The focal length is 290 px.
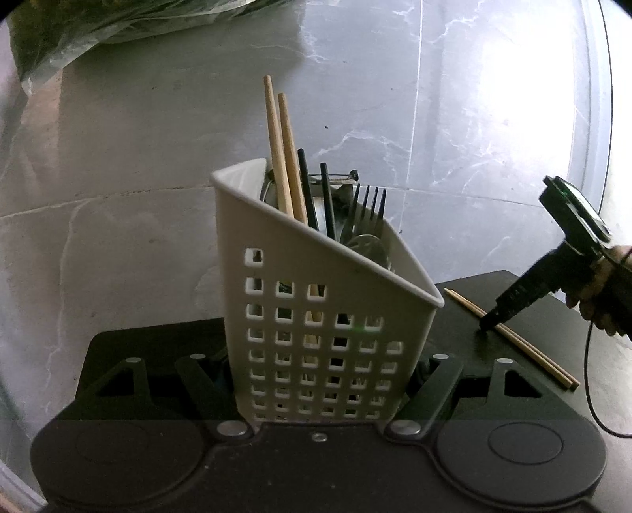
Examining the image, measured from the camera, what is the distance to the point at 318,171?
31.7cm

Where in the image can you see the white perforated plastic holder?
(313, 316)

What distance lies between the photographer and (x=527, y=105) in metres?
0.33

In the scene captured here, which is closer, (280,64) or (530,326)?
(280,64)

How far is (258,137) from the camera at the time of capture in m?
0.28

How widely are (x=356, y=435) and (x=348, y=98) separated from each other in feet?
1.09

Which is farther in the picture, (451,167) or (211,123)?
(451,167)

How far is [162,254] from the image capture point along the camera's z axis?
303 millimetres

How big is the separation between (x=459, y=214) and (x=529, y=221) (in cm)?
19.1

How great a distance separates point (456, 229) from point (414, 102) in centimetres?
20.6

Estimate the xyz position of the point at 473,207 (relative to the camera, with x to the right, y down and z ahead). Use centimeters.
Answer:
(26.4, -10.0, 39.8)

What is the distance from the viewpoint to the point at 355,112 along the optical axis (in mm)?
297

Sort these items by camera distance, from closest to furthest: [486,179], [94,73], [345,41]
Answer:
[94,73] → [345,41] → [486,179]

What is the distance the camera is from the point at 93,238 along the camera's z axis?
267 millimetres

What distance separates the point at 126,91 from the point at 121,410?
0.30m

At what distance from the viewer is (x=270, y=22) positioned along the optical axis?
0.741ft

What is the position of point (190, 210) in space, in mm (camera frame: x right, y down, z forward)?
(-129, -66, 293)

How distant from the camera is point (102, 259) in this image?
280mm
